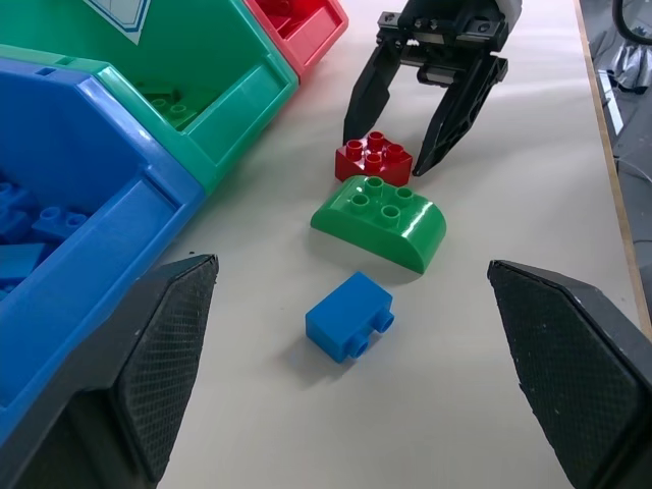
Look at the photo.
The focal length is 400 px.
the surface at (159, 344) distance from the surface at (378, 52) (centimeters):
24.4
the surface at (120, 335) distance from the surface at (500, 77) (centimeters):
24.9
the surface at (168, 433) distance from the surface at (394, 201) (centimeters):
15.3
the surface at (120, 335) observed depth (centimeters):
6.3
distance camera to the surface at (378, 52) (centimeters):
25.6
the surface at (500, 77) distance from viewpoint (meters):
0.237
